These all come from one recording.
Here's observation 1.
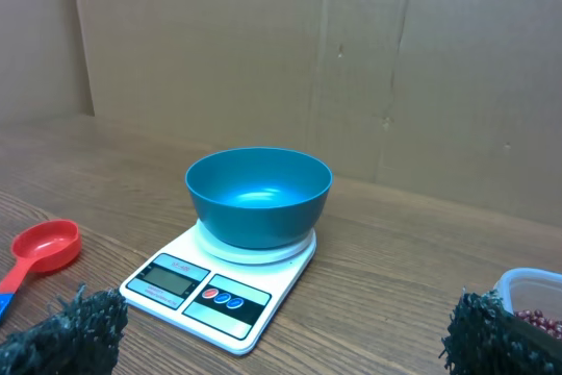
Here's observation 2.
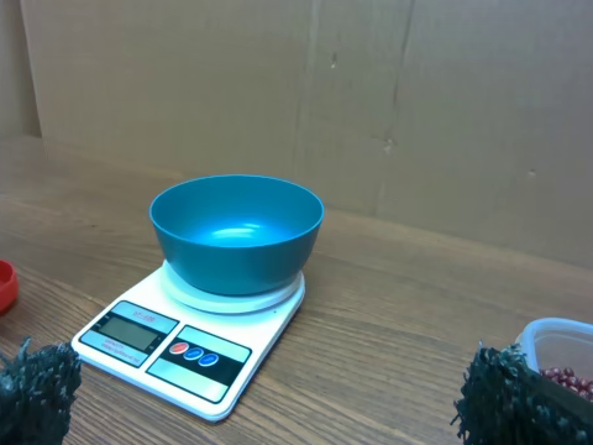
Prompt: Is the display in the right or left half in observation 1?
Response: left

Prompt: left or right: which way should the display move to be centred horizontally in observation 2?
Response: right

